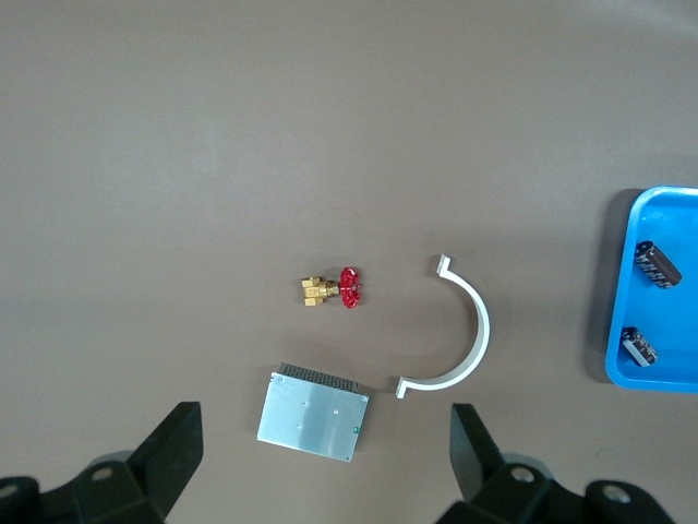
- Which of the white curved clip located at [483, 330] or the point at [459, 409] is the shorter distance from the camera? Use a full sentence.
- Out of the white curved clip located at [483, 330] and the point at [459, 409], closest to the camera is the point at [459, 409].
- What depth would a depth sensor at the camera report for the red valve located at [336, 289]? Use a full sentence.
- From the viewpoint of this photo, the red valve located at [336, 289] is 21.3 inches away.
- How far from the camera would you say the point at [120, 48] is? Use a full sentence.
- The camera is separated from the point at [120, 48] by 20.7 inches.
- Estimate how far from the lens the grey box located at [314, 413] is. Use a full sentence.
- Relative to the camera, the grey box located at [314, 413] sits at a depth of 21.7 inches.
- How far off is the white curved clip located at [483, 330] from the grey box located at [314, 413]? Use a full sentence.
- The white curved clip located at [483, 330] lies at a distance from the grey box located at [314, 413] of about 9.7 inches.
